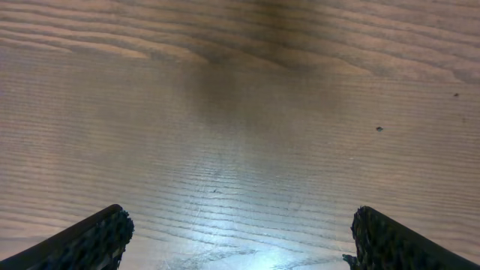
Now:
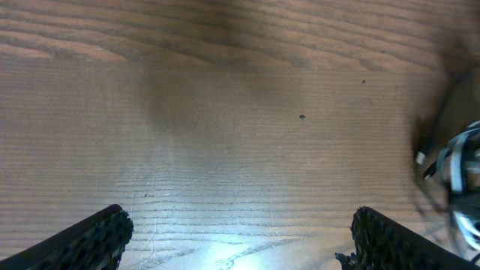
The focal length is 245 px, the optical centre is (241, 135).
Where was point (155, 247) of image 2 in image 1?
[218, 241]
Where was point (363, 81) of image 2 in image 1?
[455, 94]
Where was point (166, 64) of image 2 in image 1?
[245, 68]
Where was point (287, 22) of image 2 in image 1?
[371, 29]
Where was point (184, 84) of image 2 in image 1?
[260, 87]
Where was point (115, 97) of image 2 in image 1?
[196, 96]
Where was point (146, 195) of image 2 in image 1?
[215, 191]
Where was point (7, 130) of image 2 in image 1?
[108, 120]
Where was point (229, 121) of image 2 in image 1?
[301, 127]
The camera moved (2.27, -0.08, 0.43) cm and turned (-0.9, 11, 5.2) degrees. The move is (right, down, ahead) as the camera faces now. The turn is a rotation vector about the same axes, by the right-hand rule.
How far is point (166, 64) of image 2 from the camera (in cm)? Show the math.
Same point in image 1: (245, 68)
Lens distortion: small
Without the rotation = (245, 68) rotated by (0.9, -11, -5.2) degrees = (191, 65)
Disparity in x = 191 - 166 = 25 px
Pixels from centre = 191 - 241 = -50 px
Depth = (focal length * move right - pixels from centre * move ahead) / disparity = (245 * 2.27 - (-50) * 0.43) / 25 = (556.15 - (-21.5)) / 25 = 577.65 / 25 = 23.1 cm
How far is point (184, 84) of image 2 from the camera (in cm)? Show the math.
Same point in image 1: (260, 87)
Lens distortion: small
Without the rotation = (260, 87) rotated by (0.9, -11, -5.2) degrees = (208, 83)
Disparity in x = 208 - 184 = 24 px
Pixels from centre = 208 - 241 = -33 px
Depth = (focal length * move right - pixels from centre * move ahead) / disparity = (245 * 2.27 - (-33) * 0.43) / 24 = (556.15 - (-14.19)) / 24 = 570.34 / 24 = 23.8 cm
